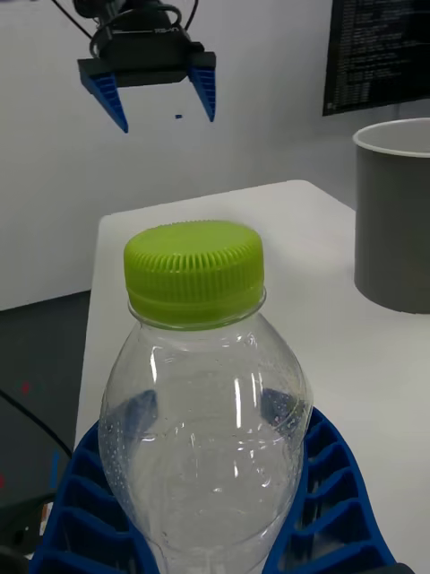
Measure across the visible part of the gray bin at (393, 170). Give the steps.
True size: about 27.6 cm
Edges: (391, 122), (391, 308)
Size in the image = 308 - 122 = 186 px
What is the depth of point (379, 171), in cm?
42.7
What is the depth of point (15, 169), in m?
1.543
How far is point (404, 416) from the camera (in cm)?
37.6
